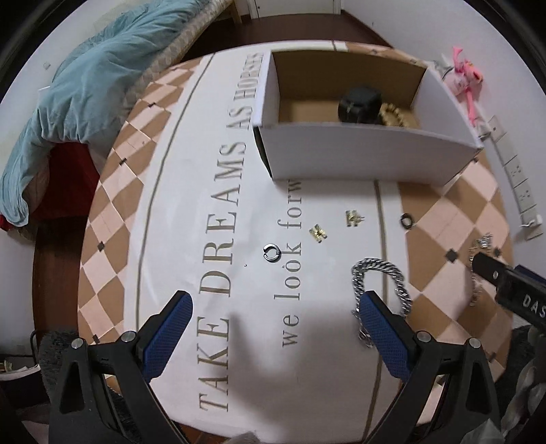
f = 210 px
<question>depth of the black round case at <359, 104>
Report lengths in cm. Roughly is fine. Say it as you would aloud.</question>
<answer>Thirteen centimetres.</answer>
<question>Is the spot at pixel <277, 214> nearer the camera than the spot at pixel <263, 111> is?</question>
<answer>Nope.</answer>
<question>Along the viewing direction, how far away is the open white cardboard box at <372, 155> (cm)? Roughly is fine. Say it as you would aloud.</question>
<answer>Thirteen centimetres.</answer>
